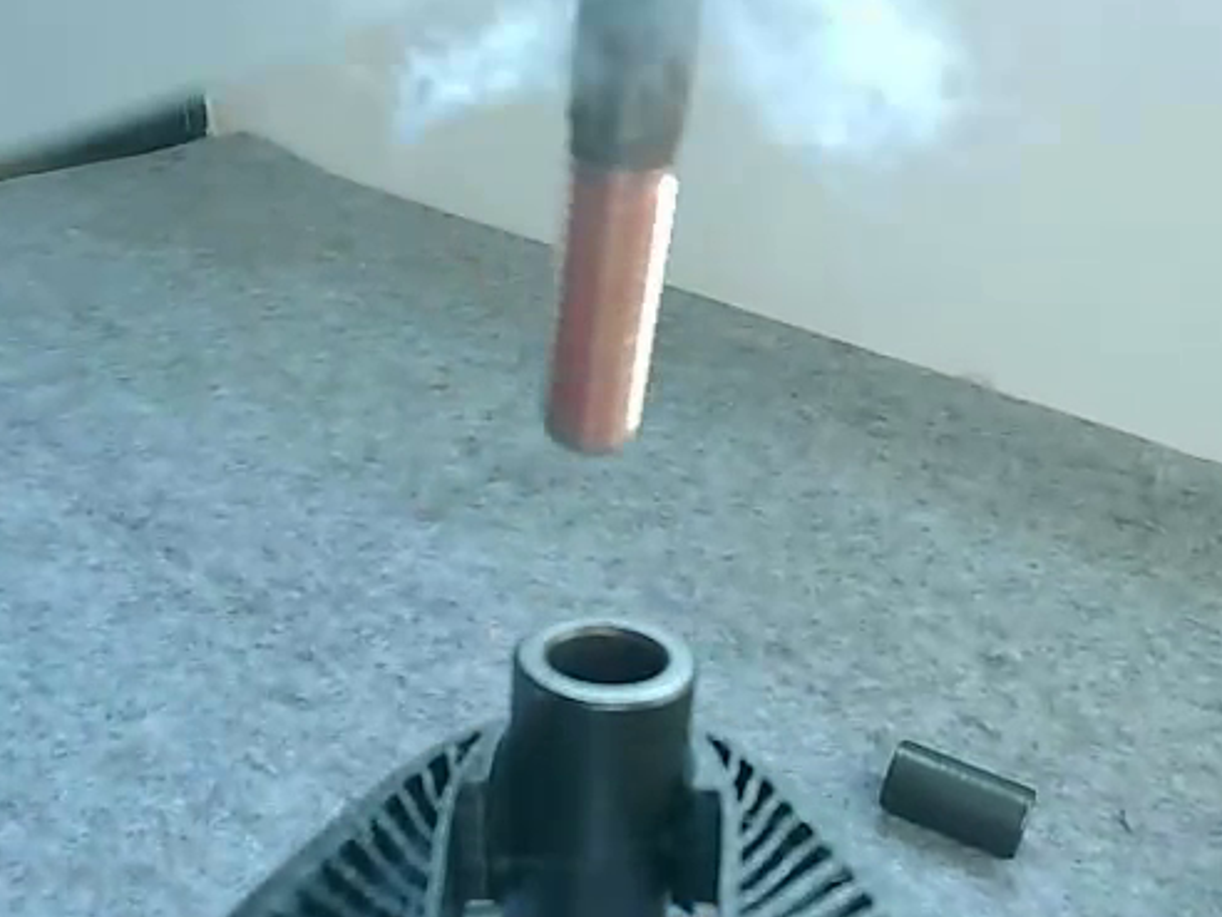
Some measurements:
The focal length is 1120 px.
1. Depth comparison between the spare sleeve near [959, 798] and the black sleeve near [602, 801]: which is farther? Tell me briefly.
The spare sleeve is further.
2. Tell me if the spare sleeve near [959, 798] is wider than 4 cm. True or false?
false
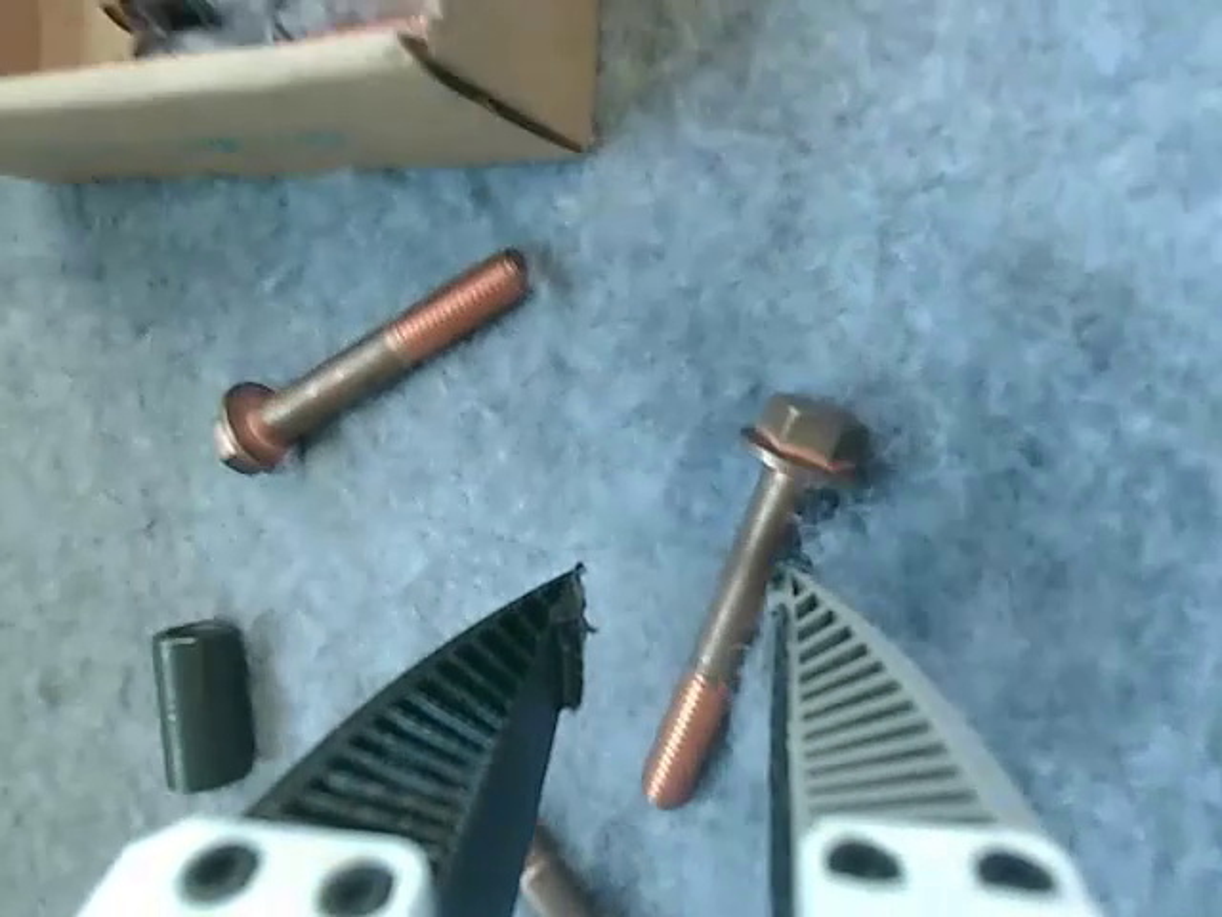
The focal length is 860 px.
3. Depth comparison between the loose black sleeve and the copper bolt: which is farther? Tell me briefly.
The loose black sleeve is further.
